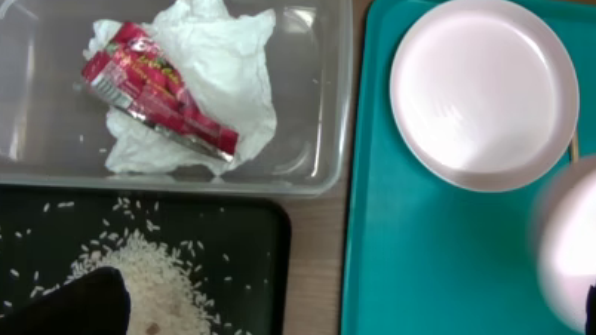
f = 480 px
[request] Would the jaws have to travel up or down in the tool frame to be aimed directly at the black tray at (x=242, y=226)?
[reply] Move down.
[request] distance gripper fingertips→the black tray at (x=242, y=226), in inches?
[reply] 13.7 inches away.
